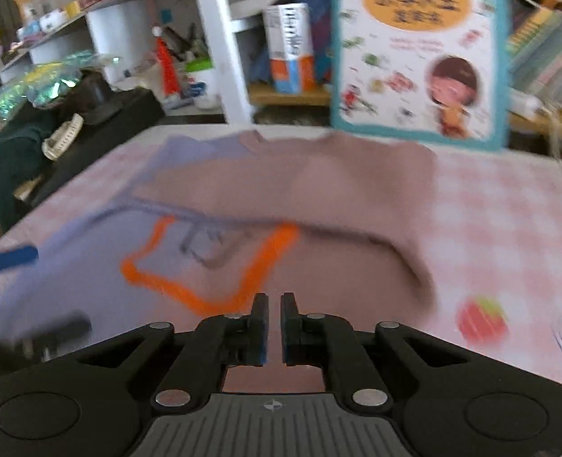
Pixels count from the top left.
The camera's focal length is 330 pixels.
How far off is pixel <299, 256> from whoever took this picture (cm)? 25.6 cm.
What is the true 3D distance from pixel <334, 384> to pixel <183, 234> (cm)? 25.6 cm.
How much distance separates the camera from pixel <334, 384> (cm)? 6.3 cm.
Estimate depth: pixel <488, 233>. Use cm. 25.3 cm.
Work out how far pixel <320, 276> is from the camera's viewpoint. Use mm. 233 mm.
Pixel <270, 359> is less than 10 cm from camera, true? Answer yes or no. No.
